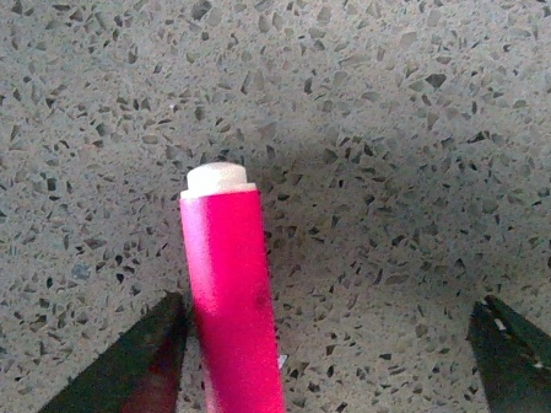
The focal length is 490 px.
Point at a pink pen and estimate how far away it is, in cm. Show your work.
Position in the image: (221, 205)
Opposite edges: (198, 332), (273, 323)
Size in the image = sqrt((273 - 198)^2 + (332 - 323)^2) = 76 px
Actual size: about 1.5 cm
Depth = focal length * actual size / size in the image = 490 * 1.5 / 76 = 9.7 cm
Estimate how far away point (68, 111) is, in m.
0.105
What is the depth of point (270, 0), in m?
0.103
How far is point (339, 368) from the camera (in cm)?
10.4
